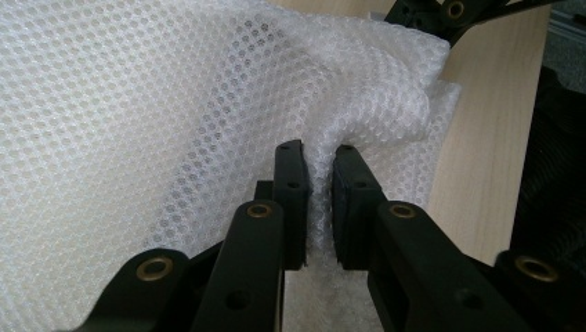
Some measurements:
From the lens, the point at (x=419, y=126) is about 88mm away.
For the point at (x=62, y=71) versus the point at (x=377, y=134), the deeper object is the point at (x=62, y=71).
Measured from the camera, the point at (x=556, y=168) is 165mm away.
The camera is separated from the point at (x=319, y=98) by 99mm.
The point at (x=451, y=177) is at a depth of 133mm.
The z-distance from the camera to the point at (x=177, y=40) is 113mm.
Going straight from the point at (x=62, y=71) to the point at (x=177, y=40) covers 56mm.
